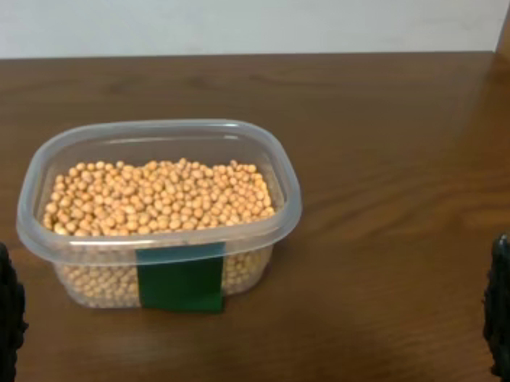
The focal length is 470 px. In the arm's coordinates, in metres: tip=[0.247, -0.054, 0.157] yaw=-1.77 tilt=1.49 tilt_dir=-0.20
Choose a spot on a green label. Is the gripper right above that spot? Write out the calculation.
Green label: pixel (180, 282)
Going straight down, the gripper lands: below the picture
Error right in the picture ≈ -0.031 m
Error up in the picture ≈ 0.119 m
Picture right, in the arm's axes = (cos(yaw), sin(yaw)) = (cos(-1.77), sin(-1.77)) = (-0.198, -0.980)
Picture up, in the arm's axes = (-sin(yaw), cos(yaw)) = (0.980, -0.198)
Move = error right · picture right + error up · picture up = -0.031 · (-0.198, -0.980) + 0.119 · (0.980, -0.198) = (0.123, 0.007) m
Target = tip + move = (0.247, -0.054) + (0.123, 0.007) = (0.370, -0.047) m
Distance to move = √(0.123² + 0.007²) = 0.123 m
Lined up (within 0.02 m)? 0.123 ≥ 0.02, so no
